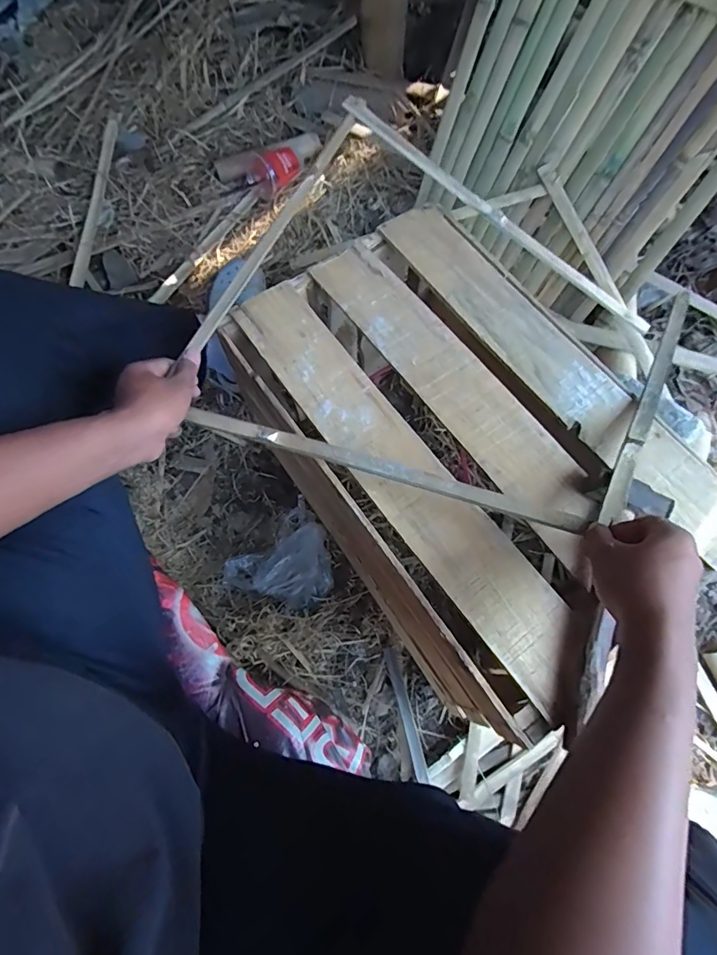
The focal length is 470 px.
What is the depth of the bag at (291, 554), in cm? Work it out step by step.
Edges: (227, 586), (311, 512)
Physical size ≈ 18.3 cm
Size in the image = √((311 - 227)² + (586 - 512)²) = 112 px
Distance = focal length × physical size / size in the image = 470 × 18.3 / 112 = 76.8 cm
